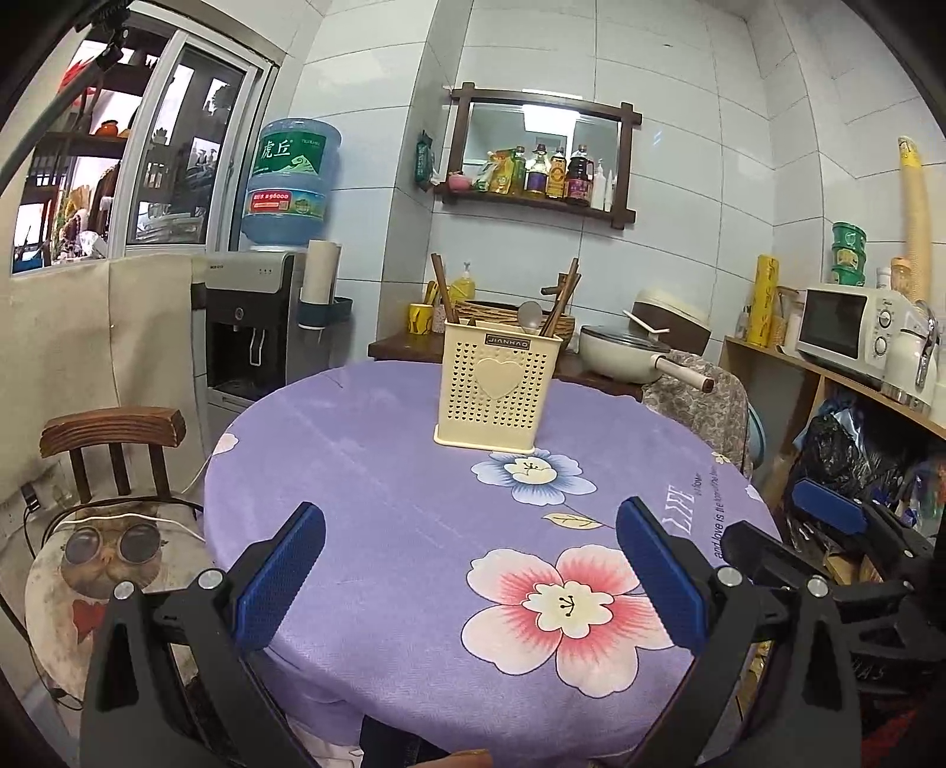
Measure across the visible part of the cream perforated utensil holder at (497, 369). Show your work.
True span ~ 12.8 cm
Edges: (442, 380), (545, 393)
Apparent span = sqrt((545 - 442)**2 + (393 - 380)**2) = 104 px
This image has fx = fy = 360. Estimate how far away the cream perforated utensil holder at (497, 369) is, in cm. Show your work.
Distance = focal length * true span / apparent span = 360 * 12.8 / 104 = 44.3 cm
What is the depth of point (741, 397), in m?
0.88
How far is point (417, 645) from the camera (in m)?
0.18
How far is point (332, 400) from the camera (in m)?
0.53
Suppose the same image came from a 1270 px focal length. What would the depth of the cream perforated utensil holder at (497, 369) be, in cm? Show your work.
Distance = focal length * true span / apparent span = 1270 * 12.8 / 104 = 156.3 cm
